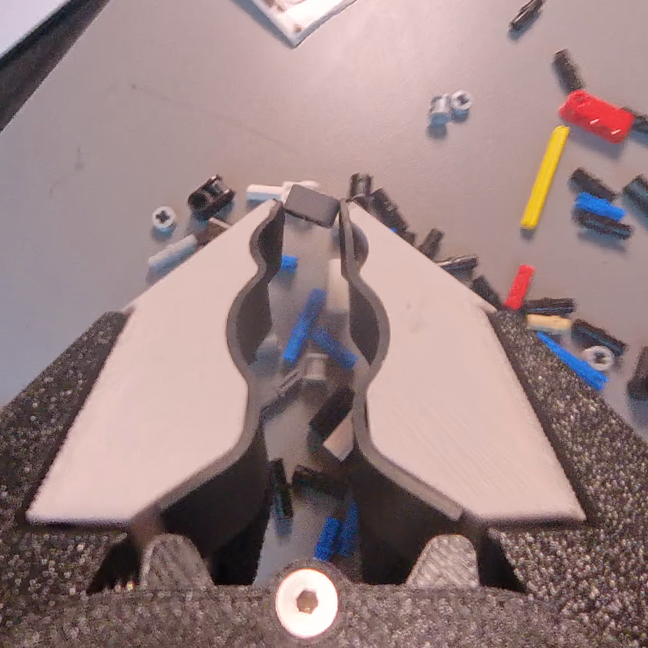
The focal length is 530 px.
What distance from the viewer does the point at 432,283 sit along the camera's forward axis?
0.10 m

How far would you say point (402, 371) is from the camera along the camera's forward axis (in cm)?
8.6

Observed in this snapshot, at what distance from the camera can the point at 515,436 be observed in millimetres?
76

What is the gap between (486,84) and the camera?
0.602 ft

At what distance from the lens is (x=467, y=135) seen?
0.18 metres

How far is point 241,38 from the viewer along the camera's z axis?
18.6cm

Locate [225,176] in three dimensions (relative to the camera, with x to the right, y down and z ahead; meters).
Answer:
(-0.034, -0.051, 0.177)

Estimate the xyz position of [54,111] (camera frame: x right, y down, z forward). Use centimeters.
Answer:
(-9.5, -7.6, 18.0)

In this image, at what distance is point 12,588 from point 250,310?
0.06 meters

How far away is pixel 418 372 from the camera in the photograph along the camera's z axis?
0.281 feet

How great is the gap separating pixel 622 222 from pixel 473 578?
0.507 ft

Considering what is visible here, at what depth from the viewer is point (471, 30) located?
187mm

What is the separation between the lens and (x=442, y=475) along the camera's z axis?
7.1 centimetres

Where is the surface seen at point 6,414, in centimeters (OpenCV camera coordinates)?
(-4.6, 1.2, 7.8)
